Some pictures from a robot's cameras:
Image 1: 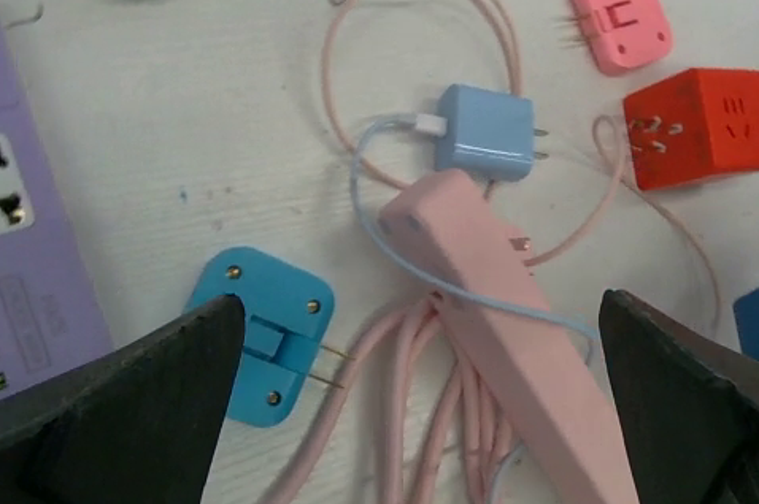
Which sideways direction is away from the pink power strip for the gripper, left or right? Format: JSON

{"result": "left"}

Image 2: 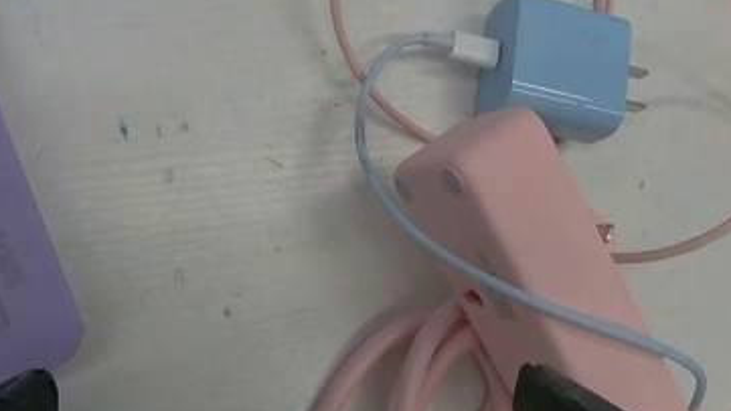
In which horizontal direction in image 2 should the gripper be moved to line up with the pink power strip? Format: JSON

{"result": "right"}

